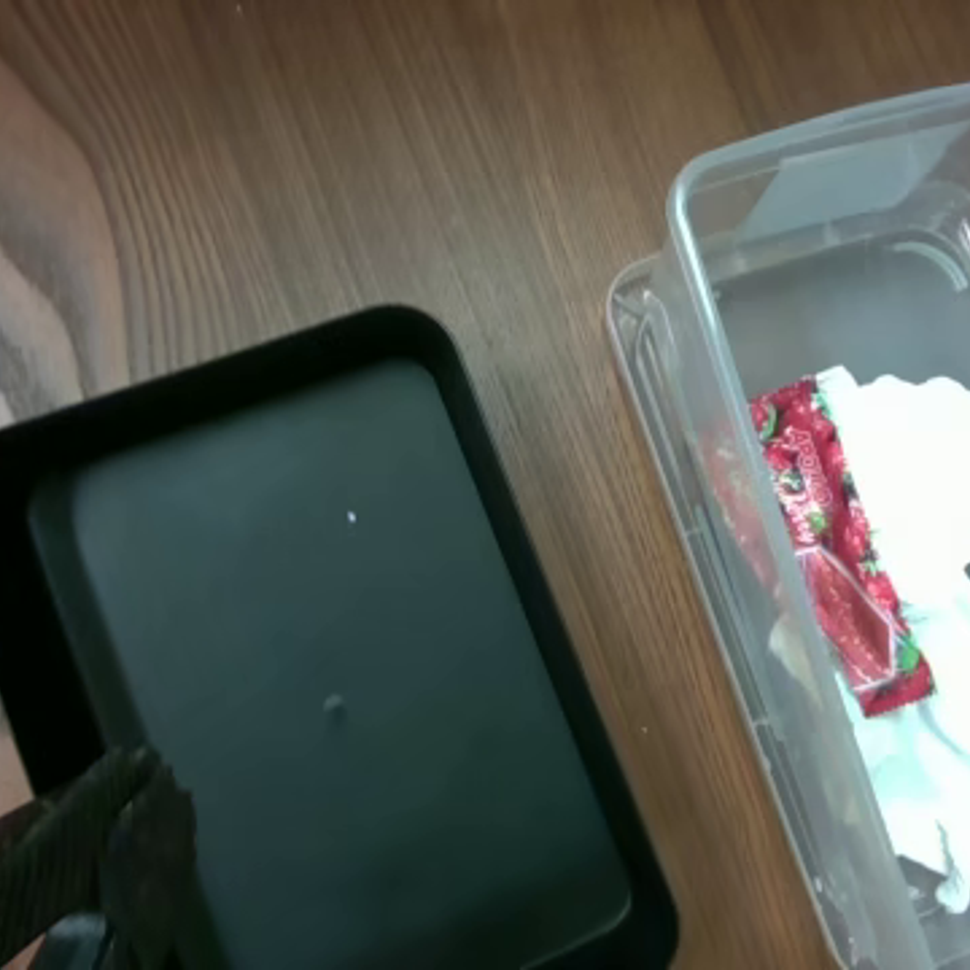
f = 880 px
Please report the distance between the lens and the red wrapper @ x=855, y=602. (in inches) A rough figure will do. 14 inches.
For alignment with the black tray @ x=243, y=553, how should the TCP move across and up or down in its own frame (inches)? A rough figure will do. Left by 6 inches, then down by 4 inches.
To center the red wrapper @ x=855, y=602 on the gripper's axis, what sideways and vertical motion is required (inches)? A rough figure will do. Right by 4 inches, then down by 5 inches.
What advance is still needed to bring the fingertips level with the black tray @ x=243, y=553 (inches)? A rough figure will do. 9 inches.
